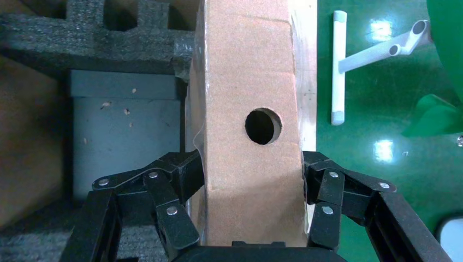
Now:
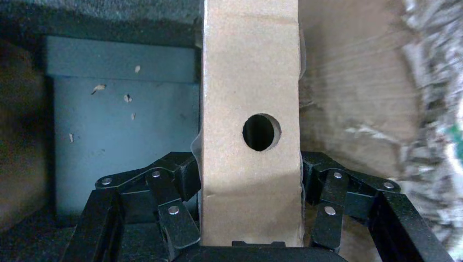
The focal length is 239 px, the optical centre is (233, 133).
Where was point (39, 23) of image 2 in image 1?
[68, 62]
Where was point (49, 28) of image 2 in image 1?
[73, 65]
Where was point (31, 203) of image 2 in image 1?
[56, 189]
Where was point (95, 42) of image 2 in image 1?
[104, 72]
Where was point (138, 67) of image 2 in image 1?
[134, 89]
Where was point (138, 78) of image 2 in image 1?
[134, 97]
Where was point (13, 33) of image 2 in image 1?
[49, 68]
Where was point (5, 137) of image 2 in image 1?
[41, 140]
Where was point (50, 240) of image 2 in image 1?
[71, 214]
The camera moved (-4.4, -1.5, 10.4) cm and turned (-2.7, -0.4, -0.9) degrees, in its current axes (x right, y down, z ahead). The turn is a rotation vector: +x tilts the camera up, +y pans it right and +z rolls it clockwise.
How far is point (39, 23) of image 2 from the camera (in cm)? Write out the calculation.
Same point in image 1: (68, 62)
Lens distortion: small
With the camera's turn undone = (68, 62) rotated by (2.7, 0.4, 0.9) degrees = (69, 47)
Disparity in x = 69 - 39 = 30 px
Pixels from centre = 69 - 233 = -164 px
Depth = (focal length · move right - pixels from centre · move ahead) / disparity = (239 · (-4.4) - (-164) · 10.4) / 30 = (-1051.6 - (-1705.6)) / 30 = 654 / 30 = 21.8 cm
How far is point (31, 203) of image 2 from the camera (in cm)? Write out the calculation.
Same point in image 1: (56, 189)
Lens distortion: small
With the camera's turn undone = (56, 189) rotated by (2.7, 0.4, 0.9) degrees = (59, 174)
Disparity in y = 174 - 203 = -29 px
Pixels from centre = 174 - 133 = 41 px
Depth = (focal length · move down - pixels from centre · move ahead) / disparity = (239 · (-1.5) - 41 · 10.4) / (-29) = (-358.5 - 426.4) / (-29) = -784.9 / (-29) = 27.1 cm
